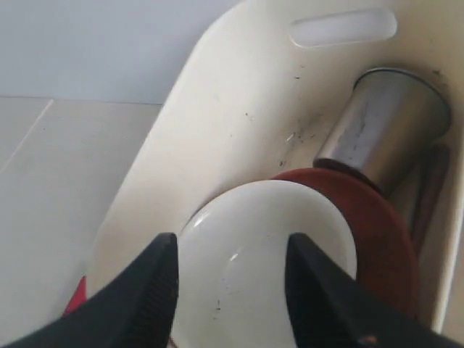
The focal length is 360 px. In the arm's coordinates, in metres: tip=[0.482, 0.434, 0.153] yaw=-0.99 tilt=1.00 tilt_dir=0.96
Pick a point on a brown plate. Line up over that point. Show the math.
Brown plate: at (384, 225)
Where the gripper would land: (353, 322)
Gap right in the image ~ 0.038 m
Gap up in the image ~ 0.048 m
Image right, in the arm's axes = (cos(yaw), sin(yaw)) = (cos(-0.99), sin(-0.99)) = (0.549, -0.836)
Image up, in the arm's axes = (-sin(yaw), cos(yaw)) = (0.836, 0.549)
Move = gap right * image right + gap up * image up = 0.038 * (0.549, -0.836) + 0.048 * (0.836, 0.549) = (0.061, -0.005) m
New position = tip + move = (0.482, 0.434) + (0.061, -0.005) = (0.543, 0.429) m
Distance to move = sqrt(0.061**2 + (-0.005)**2) = 0.061 m
Lined up before the move (within 0.02 m)? 0.061 >= 0.02, so no
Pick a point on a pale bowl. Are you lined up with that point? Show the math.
Pale bowl: at (275, 209)
Where the gripper would land: (353, 322)
Gap right in the image ~ -0.031 m
Gap up in the image ~ 0.069 m
Image right, in the arm's axes = (cos(yaw), sin(yaw)) = (cos(-0.99), sin(-0.99)) = (0.549, -0.836)
Image up, in the arm's axes = (-sin(yaw), cos(yaw)) = (0.836, 0.549)
Move = gap right * image right + gap up * image up = -0.031 * (0.549, -0.836) + 0.069 * (0.836, 0.549) = (0.041, 0.064) m
New position = tip + move = (0.482, 0.434) + (0.041, 0.064) = (0.523, 0.498) m
Distance to move = sqrt(0.041**2 + 0.064**2) = 0.076 m
Lined up (within 0.02 m)? 0.076 >= 0.02, so no
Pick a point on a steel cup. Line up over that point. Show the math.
Steel cup: at (384, 127)
Where the gripper would land: (353, 322)
Gap right in the image ~ 0.053 m
Gap up in the image ~ 0.121 m
Image right, in the arm's axes = (cos(yaw), sin(yaw)) = (cos(-0.99), sin(-0.99)) = (0.549, -0.836)
Image up, in the arm's axes = (-sin(yaw), cos(yaw)) = (0.836, 0.549)
Move = gap right * image right + gap up * image up = 0.053 * (0.549, -0.836) + 0.121 * (0.836, 0.549) = (0.130, 0.022) m
New position = tip + move = (0.482, 0.434) + (0.130, 0.022) = (0.612, 0.456) m
Distance to move = sqrt(0.130**2 + 0.022**2) = 0.132 m
Lined up before the move (within 0.02 m)? 0.132 >= 0.02, so no
